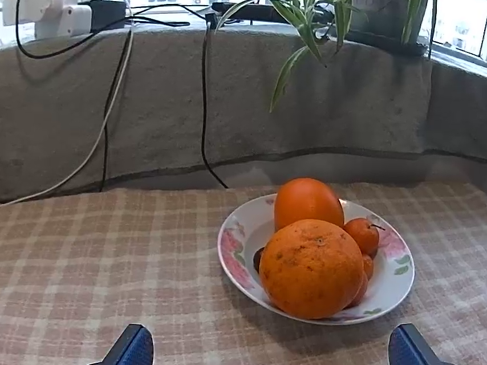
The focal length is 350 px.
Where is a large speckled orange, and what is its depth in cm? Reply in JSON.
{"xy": [311, 267], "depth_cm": 22.0}
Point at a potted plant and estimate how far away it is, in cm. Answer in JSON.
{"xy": [377, 5], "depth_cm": 37.3}
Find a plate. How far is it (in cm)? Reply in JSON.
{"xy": [247, 228], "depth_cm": 33.8}
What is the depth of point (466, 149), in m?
0.518
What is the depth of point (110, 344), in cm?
24.1
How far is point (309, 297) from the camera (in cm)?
22.2
